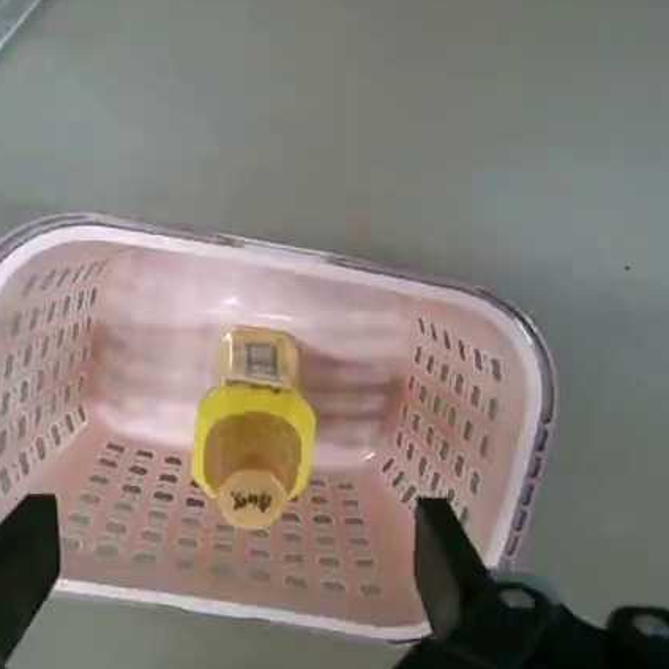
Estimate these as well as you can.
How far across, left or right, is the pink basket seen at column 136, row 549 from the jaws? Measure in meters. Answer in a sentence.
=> Laterally, the pink basket seen at column 136, row 549 lies away from the gripper tips by 0.074m to the left.
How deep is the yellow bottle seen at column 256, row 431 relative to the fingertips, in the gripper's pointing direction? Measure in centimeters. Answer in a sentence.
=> The along-axis distance from the fingertips to the yellow bottle seen at column 256, row 431 works out to 12.9cm.
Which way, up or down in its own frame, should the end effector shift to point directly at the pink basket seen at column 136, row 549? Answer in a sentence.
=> For pointing at the pink basket seen at column 136, row 549, the required vertical shift in the gripper's frame is down.
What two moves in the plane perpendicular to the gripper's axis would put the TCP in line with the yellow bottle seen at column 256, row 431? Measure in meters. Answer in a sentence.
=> To center the yellow bottle seen at column 256, row 431 on the tool axis, the gripper moves 0.002m to the left and 0.024m down.
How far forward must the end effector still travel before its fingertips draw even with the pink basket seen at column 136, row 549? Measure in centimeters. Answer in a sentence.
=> Moving straight along its axis, the tool tip reaches the level of the pink basket seen at column 136, row 549 after 18.5cm.
